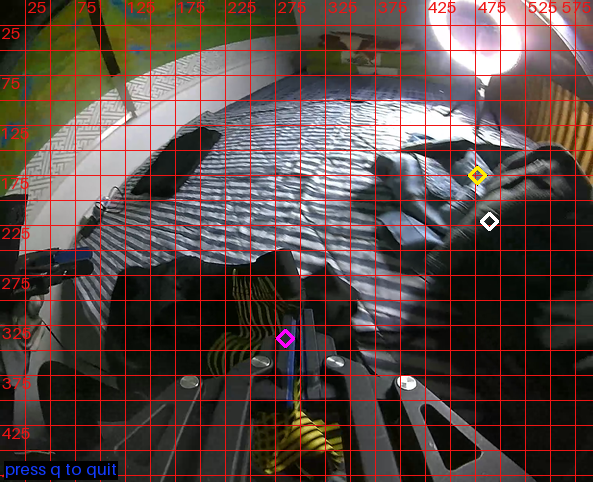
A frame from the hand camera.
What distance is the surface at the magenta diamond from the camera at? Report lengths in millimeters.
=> 90 millimeters
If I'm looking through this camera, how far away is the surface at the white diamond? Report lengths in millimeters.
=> 135 millimeters
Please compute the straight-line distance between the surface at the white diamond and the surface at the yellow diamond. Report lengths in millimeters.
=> 148 millimeters
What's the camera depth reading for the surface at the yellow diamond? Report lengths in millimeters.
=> 226 millimeters
